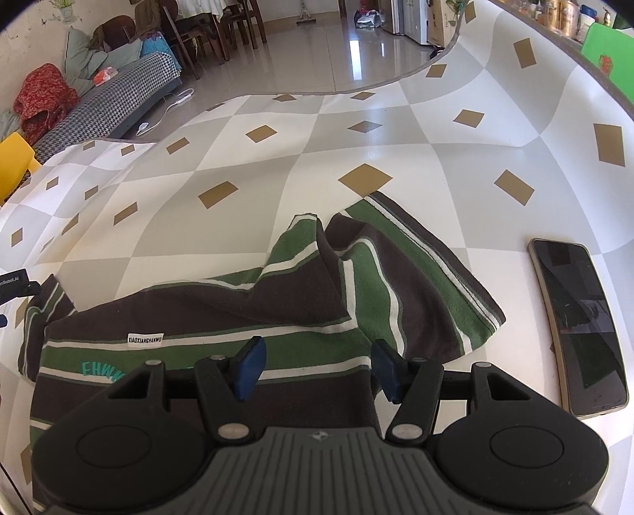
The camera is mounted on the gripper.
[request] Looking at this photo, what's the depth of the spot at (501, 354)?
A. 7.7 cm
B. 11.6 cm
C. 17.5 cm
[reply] C
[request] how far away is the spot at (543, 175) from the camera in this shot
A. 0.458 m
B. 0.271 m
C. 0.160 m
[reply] B
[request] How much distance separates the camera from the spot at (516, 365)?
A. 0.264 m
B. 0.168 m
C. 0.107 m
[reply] B
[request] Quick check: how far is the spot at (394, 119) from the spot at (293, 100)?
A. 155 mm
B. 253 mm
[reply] B
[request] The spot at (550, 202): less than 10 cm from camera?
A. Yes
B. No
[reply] B
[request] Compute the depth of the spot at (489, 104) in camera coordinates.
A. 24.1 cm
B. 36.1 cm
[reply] B
